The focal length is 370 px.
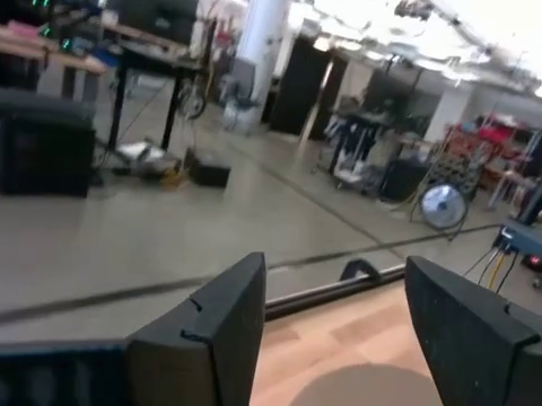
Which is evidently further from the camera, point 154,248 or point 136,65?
point 136,65

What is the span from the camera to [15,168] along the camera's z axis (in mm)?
2215

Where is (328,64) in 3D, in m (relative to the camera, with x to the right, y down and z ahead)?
(0.745, -1.786, 4.680)

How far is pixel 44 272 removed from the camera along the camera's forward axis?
69.14 inches

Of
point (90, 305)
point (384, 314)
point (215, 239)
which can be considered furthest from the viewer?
point (215, 239)

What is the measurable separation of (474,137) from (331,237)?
205.9 cm

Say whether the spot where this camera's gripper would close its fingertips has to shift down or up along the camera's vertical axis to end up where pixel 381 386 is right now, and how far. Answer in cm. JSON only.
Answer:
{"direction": "down", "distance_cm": 20.4}

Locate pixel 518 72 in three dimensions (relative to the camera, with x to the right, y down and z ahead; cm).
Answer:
(279.0, -147.3, 384.2)

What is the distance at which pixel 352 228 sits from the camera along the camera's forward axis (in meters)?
2.974

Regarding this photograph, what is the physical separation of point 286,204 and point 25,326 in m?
2.049

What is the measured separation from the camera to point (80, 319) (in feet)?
5.006

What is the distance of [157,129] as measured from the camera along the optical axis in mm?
3845

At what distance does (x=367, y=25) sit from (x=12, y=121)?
12.874ft

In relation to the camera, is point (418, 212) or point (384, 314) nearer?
point (384, 314)

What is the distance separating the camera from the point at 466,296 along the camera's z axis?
0.243ft

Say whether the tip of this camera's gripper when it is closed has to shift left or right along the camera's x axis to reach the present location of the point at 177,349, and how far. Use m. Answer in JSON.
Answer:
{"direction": "left", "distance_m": 0.034}

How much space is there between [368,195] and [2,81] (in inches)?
126.44

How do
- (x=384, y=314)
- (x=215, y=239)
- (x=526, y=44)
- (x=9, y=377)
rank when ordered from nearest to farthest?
(x=9, y=377) < (x=384, y=314) < (x=215, y=239) < (x=526, y=44)

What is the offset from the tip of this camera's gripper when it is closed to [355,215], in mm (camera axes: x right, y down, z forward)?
(741, 97, 3132)

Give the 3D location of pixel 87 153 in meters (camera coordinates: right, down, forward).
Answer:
(-1.134, -0.305, 2.392)

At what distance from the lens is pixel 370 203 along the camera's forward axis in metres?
3.641

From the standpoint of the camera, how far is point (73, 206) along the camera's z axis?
7.835 feet

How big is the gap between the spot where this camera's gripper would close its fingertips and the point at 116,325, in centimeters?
163.2

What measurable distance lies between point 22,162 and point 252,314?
257.2 cm

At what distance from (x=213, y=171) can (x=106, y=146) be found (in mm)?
846

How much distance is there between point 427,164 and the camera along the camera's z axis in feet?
12.637

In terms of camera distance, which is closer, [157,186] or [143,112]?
[157,186]
